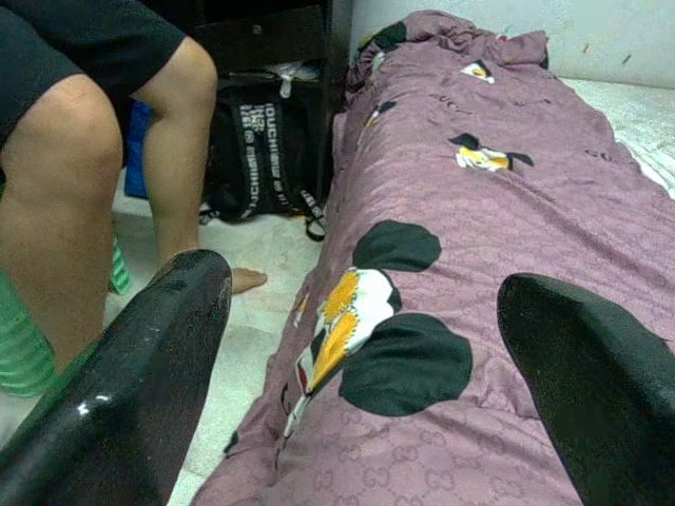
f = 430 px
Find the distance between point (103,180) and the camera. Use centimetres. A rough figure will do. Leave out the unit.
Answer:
49
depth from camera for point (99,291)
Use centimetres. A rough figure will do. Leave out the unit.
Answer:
59
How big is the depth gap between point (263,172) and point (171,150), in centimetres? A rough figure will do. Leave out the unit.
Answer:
36
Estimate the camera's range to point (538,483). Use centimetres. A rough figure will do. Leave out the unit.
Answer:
23
